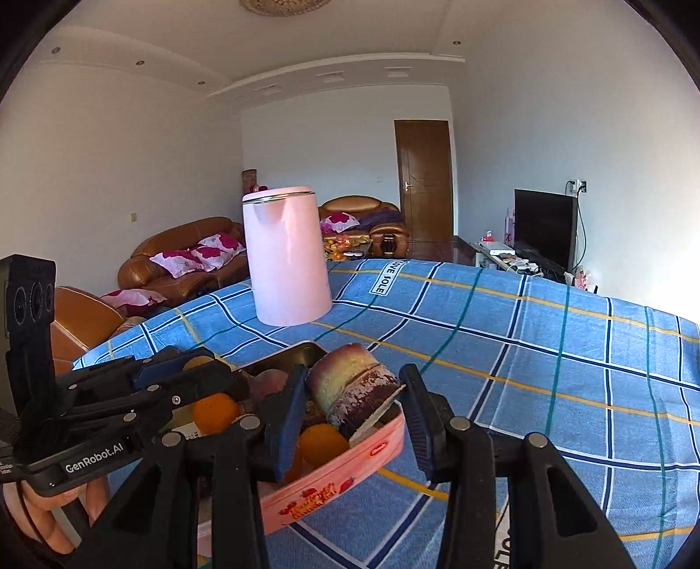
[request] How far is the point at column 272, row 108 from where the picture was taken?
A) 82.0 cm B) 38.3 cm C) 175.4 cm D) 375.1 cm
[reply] D) 375.1 cm
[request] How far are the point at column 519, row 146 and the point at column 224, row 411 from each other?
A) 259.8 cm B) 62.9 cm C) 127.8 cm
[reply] A) 259.8 cm
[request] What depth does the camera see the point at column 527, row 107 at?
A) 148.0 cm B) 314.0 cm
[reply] A) 148.0 cm
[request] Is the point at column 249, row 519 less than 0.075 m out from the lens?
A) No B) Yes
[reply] B) Yes
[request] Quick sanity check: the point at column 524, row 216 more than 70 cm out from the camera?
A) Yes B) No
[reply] A) Yes
